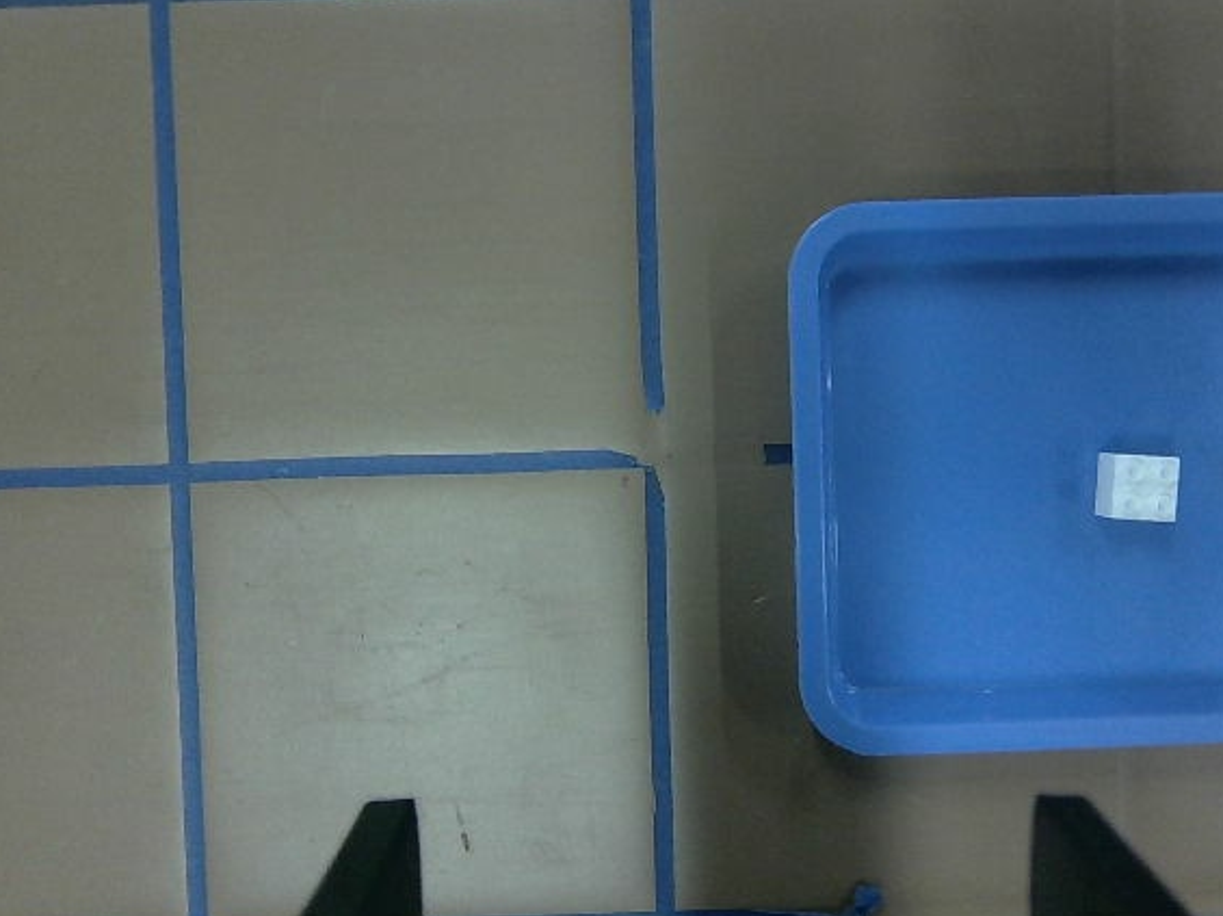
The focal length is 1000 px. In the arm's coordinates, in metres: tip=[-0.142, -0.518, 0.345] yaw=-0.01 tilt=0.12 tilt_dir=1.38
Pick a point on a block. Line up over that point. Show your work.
Block: pixel (1135, 486)
Where the gripper would land: (669, 566)
Error right in the picture ≈ 0.230 m
Error up in the picture ≈ 0.036 m
Picture right, in the arm's axes = (cos(yaw), sin(yaw)) = (cos(-0.01), sin(-0.01)) = (1.000, -0.010)
Picture up, in the arm's axes = (-sin(yaw), cos(yaw)) = (0.010, 1.000)
Move = error right · picture right + error up · picture up = 0.230 · (1.000, -0.010) + 0.036 · (0.010, 1.000) = (0.230, 0.034) m
Target = tip + move = (-0.142, -0.518) + (0.230, 0.034) = (0.088, -0.484) m
Distance to move = √(0.230² + 0.034²) = 0.232 m
Lined up already (within 0.02 m)? 0.232 ≥ 0.02, so no
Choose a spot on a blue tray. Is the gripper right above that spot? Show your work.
Blue tray: pixel (985, 345)
Where the gripper would land: (669, 566)
Error right in the picture ≈ 0.163 m
Error up in the picture ≈ 0.109 m
Picture right, in the arm's axes = (cos(yaw), sin(yaw)) = (cos(-0.01), sin(-0.01)) = (1.000, -0.010)
Picture up, in the arm's axes = (-sin(yaw), cos(yaw)) = (0.010, 1.000)
Move = error right · picture right + error up · picture up = 0.163 · (1.000, -0.010) + 0.109 · (0.010, 1.000) = (0.164, 0.107) m
Target = tip + move = (-0.142, -0.518) + (0.164, 0.107) = (0.022, -0.411) m
Distance to move = √(0.164² + 0.107²) = 0.196 m
Lined up (within 0.02 m)? 0.196 ≥ 0.02, so no
